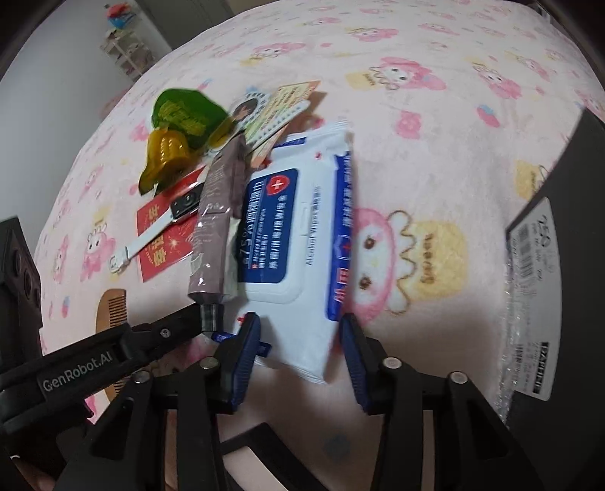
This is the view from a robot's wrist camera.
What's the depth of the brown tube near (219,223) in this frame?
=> About 13.3 centimetres from the camera.
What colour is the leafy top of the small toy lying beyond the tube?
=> The top of the toy is green.
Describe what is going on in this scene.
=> A black gripper is positioned at a packet of alcohol wipes lying on a patterned cloth. A tube, a comb, a watch-like item and a few other small things lie around the packet, and a dark box-like object with a white label stands on the right.
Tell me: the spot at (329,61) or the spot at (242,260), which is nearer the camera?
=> It looks like the spot at (242,260) is nearer.
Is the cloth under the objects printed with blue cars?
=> No, the cloth is printed with pink cartoon characters.
